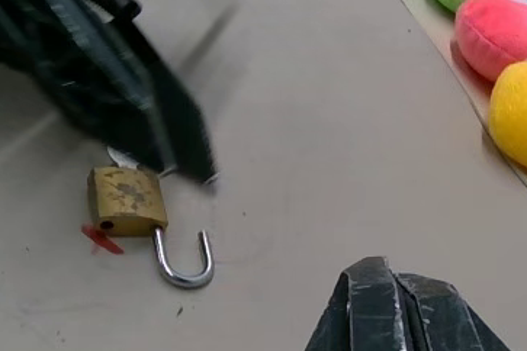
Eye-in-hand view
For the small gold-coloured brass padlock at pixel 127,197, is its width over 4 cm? no
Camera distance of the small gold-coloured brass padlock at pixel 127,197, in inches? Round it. 8 in from the camera.
